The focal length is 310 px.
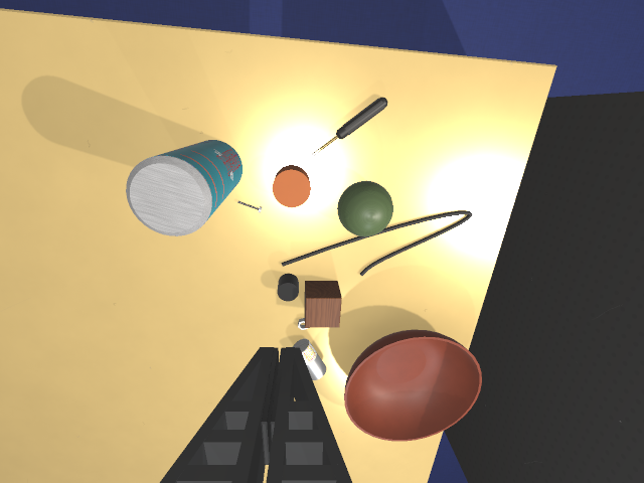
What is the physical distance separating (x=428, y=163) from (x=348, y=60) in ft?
0.430

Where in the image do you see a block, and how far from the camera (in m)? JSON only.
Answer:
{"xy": [322, 304], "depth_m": 0.347}

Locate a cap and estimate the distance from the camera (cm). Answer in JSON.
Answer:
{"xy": [288, 287], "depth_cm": 35.5}

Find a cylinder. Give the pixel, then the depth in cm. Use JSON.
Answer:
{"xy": [291, 186], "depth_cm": 30.6}

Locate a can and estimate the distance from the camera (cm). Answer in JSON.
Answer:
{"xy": [183, 186], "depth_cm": 19.6}

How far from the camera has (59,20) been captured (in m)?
0.267

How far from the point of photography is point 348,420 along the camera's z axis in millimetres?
477

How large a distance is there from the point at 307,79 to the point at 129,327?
354 millimetres

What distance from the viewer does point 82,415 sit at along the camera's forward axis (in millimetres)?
434

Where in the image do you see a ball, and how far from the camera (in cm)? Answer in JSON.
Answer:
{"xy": [365, 208], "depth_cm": 29.3}

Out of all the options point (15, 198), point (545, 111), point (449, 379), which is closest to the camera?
point (15, 198)

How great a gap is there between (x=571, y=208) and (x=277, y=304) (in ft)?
2.012

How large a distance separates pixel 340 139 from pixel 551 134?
1.990 ft

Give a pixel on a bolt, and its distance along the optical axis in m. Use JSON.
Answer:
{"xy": [251, 206], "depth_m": 0.335}

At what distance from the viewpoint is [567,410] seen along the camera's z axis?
2.006 ft

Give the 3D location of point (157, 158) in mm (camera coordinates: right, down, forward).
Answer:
(-100, -51, 191)

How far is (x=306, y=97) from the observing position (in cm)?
30.3

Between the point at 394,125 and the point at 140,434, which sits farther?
the point at 140,434

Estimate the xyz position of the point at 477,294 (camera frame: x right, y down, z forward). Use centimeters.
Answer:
(20.2, 6.9, 40.6)

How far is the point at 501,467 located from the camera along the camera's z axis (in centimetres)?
78.8

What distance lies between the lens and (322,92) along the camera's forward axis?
0.303 m

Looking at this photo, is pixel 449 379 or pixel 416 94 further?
pixel 449 379

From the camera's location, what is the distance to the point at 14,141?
0.981 feet
